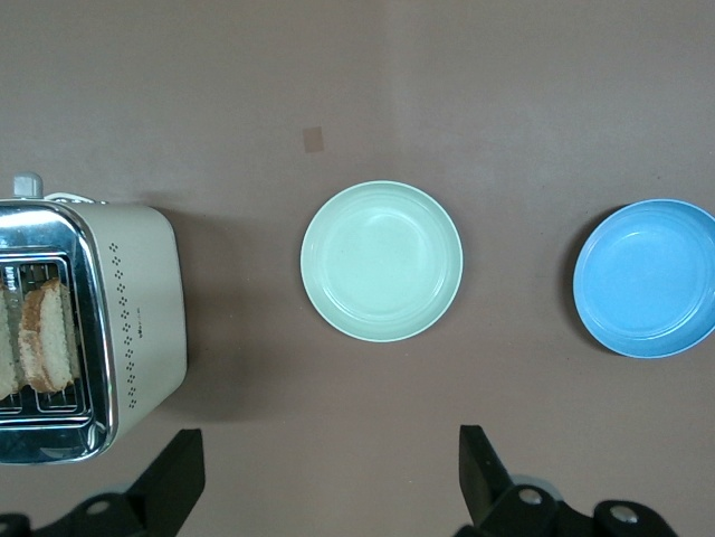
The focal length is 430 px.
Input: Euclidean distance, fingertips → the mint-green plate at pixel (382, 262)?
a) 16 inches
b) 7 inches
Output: a
